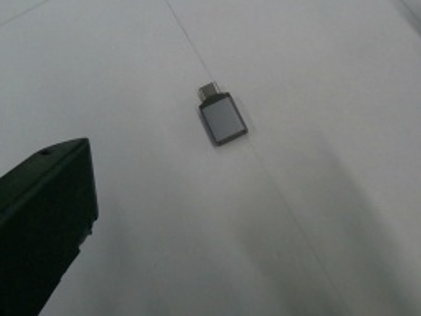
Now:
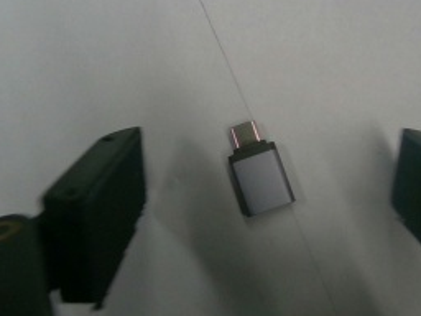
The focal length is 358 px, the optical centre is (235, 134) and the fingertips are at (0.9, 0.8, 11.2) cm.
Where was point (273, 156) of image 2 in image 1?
[229, 101]
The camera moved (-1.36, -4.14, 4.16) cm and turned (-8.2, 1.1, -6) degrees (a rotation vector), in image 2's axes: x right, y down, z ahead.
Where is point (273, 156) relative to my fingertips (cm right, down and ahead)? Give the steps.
Match in image 1: (229, 101)
Lens distortion: small
With the camera's turn undone = (229, 101) rotated by (8.2, -1.1, 6) degrees = (228, 48)
Shift in y = 48 − 156 = -108 px
Pixels from centre = 48 − 134 = -86 px
Depth = (focal length × move down − pixels from centre × move ahead) / shift = (358 × (-4.14) − (-86) × 4.16) / (-108) = (-1482.12 − (-357.76)) / (-108) = -1124.36 / (-108) = 10.4 cm
Right of the camera = (x − centre x) × depth / focal length = (273 − 235) × 10.4 / 358 = 1.1 cm
Down from the camera = (y − centre y) × depth / focal length = (156 − 134) × 10.4 / 358 = 0.6 cm
Offset = (right, down, depth) − fingertips = (1.1, 0.6, 10.4) − (0.9, 0.8, 11.2) = (0.2, -0.2, -0.8) cm
If I closed now, would that point be between the fingertips? yes
